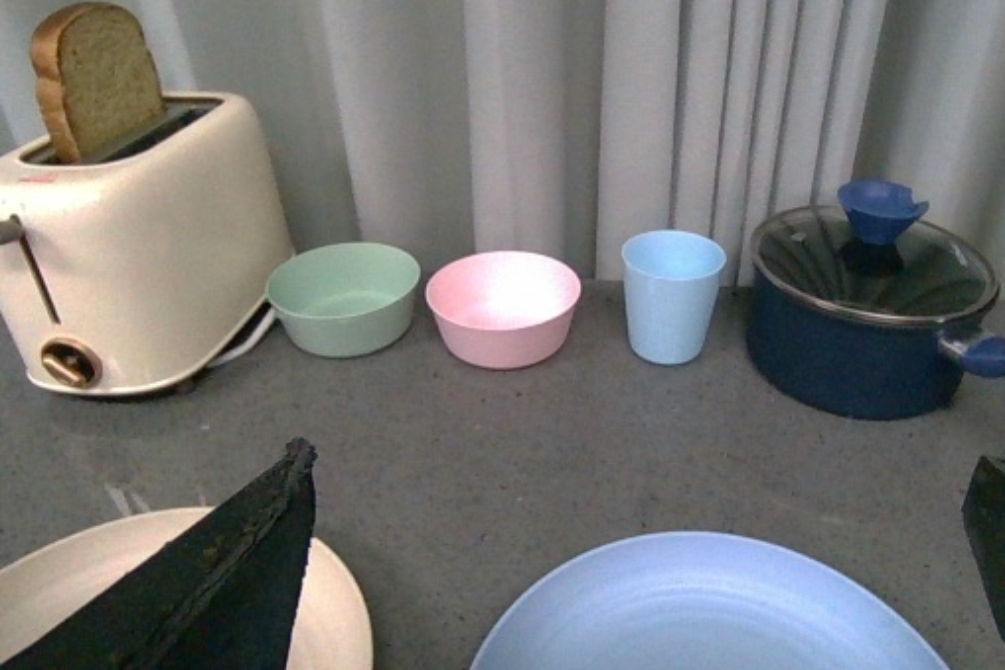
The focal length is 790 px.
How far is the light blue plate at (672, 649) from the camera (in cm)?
36.2
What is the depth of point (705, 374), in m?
0.583
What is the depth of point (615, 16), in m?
0.587
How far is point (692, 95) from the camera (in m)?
0.611
